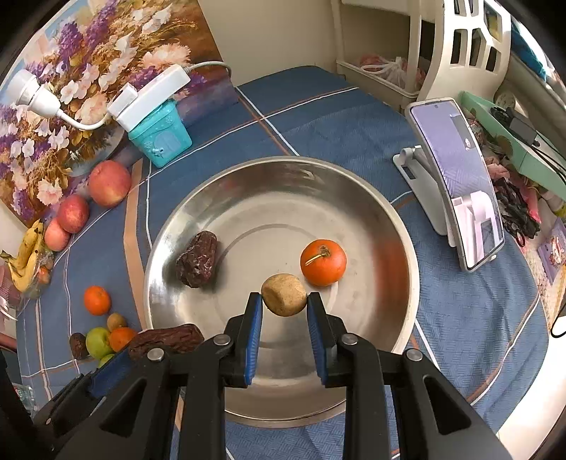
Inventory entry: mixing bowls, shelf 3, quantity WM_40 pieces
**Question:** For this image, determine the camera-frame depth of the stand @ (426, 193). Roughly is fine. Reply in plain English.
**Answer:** It's roughly 7 inches from the lens.

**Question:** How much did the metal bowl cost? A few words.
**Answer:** Can't tell from the photo.

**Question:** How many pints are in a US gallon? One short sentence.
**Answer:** A US gallon has 8 pints.

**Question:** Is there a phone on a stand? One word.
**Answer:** Yes

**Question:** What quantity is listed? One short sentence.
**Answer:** The listed quantity is WM_40 pieces.

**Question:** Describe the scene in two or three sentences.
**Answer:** A black gripper holds a small round tan item above a wide metal bowl containing an orange fruit and a dark wrinkled item. The bowl sits on a blue striped tablecloth, with more fruit on the left and a phone on a white stand on the right. A floral picture and a white lamp are at the upper left.

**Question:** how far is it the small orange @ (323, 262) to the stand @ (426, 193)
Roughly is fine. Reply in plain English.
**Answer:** I get 6 inches.

